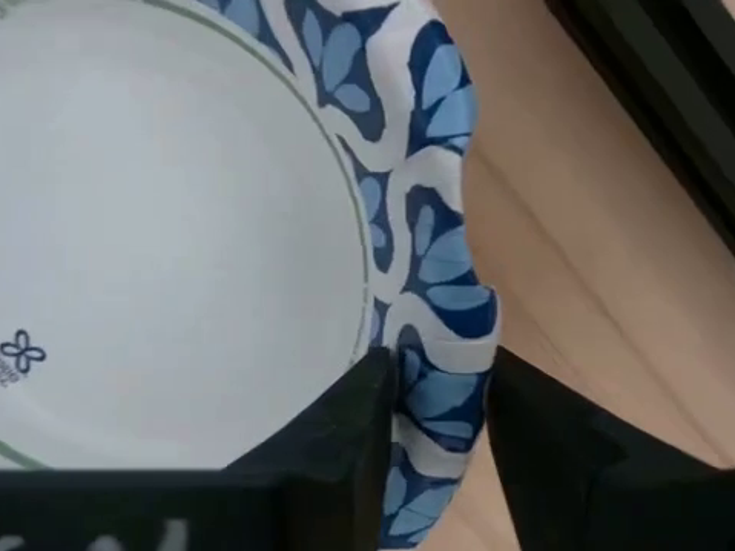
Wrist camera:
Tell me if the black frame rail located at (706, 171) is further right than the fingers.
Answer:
Yes
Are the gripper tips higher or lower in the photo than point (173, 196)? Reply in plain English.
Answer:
In the photo, the gripper tips appear lower than point (173, 196).
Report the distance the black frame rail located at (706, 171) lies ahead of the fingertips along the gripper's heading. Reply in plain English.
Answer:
The approach depth from the fingertips to the black frame rail located at (706, 171) is about 2.6 centimetres.
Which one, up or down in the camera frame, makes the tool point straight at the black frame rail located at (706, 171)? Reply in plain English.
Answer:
Aiming the end effector at the black frame rail located at (706, 171) requires, in the camera image, a move up.
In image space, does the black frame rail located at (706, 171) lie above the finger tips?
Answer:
Yes.
